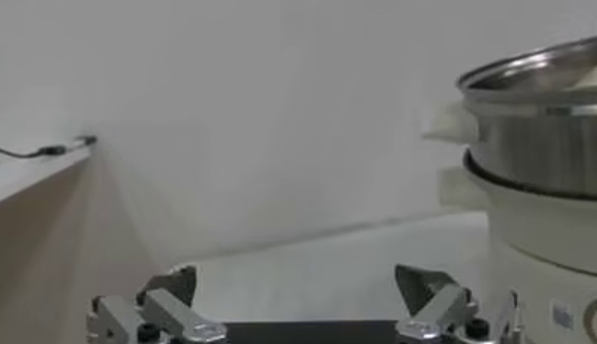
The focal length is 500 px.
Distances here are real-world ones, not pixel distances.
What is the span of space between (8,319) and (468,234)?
2.514ft

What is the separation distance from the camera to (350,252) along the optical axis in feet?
2.250

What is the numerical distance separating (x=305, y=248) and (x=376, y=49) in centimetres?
30.0

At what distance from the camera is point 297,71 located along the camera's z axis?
70.4 cm

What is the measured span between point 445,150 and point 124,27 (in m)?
0.495

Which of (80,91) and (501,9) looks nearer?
(501,9)

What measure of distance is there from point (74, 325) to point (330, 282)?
0.492 m

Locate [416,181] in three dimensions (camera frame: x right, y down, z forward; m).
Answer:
(0.171, 0.014, 0.736)

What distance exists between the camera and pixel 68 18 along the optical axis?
0.703 metres

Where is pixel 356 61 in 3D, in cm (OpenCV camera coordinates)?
(8.0, -15.4, 69.5)

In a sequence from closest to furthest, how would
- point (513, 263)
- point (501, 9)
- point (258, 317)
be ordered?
point (513, 263) < point (258, 317) < point (501, 9)

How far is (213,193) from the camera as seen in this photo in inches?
29.90

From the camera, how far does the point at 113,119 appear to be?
738mm

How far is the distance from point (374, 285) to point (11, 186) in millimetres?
430

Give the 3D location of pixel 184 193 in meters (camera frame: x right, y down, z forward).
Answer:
(-0.177, 0.034, 0.762)

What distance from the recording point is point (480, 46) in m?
0.679

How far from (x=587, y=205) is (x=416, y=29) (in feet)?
1.361

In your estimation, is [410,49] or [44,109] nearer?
[410,49]

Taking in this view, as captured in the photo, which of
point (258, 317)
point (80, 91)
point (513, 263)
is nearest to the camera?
point (513, 263)

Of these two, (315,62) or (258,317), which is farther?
(315,62)

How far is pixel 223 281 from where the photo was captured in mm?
683

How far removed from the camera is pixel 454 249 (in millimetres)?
634

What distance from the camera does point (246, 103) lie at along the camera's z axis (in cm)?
72.0
